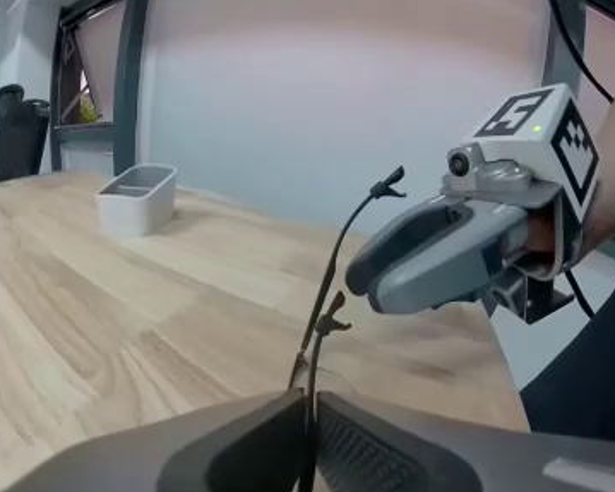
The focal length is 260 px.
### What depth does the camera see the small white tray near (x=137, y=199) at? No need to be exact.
13 inches

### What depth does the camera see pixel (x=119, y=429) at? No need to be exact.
4 inches

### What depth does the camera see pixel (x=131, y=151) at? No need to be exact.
46 inches

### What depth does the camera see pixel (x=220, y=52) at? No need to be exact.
36 inches

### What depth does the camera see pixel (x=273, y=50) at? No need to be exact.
33 inches

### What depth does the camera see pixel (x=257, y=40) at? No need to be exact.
34 inches

